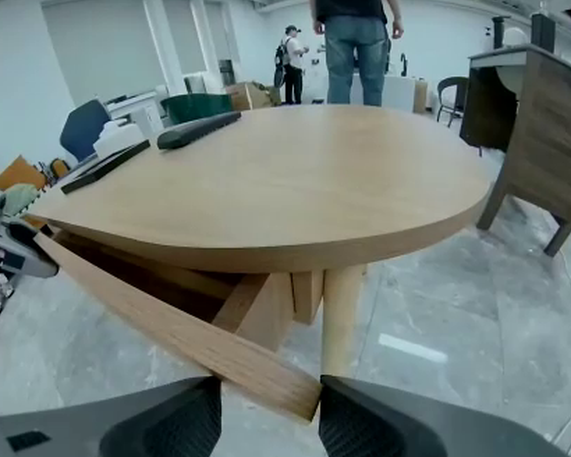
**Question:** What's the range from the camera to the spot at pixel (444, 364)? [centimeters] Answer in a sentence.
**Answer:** The spot at pixel (444, 364) has a depth from the camera of 36.8 centimeters.

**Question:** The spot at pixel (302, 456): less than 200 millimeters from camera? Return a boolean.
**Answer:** false

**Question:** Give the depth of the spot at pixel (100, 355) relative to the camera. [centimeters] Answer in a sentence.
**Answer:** In camera coordinates, the spot at pixel (100, 355) has a depth of 42.9 centimeters.

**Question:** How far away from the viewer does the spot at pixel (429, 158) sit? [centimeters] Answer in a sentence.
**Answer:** The spot at pixel (429, 158) is at a depth of 14.6 centimeters.

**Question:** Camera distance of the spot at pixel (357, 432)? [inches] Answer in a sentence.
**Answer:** From where the picture was taken, the spot at pixel (357, 432) is about 2.0 inches away.

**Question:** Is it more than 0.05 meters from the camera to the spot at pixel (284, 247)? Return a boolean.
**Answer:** true

